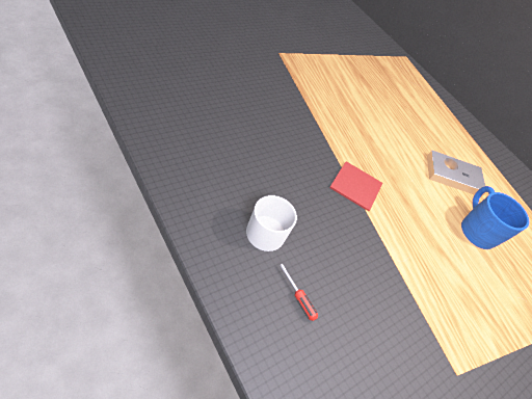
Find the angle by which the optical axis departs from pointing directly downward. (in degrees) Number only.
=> 39
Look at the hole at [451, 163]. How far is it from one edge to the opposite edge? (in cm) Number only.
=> 3
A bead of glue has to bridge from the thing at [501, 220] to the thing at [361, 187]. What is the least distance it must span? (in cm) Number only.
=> 14
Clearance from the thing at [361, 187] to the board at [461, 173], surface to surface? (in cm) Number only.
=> 10
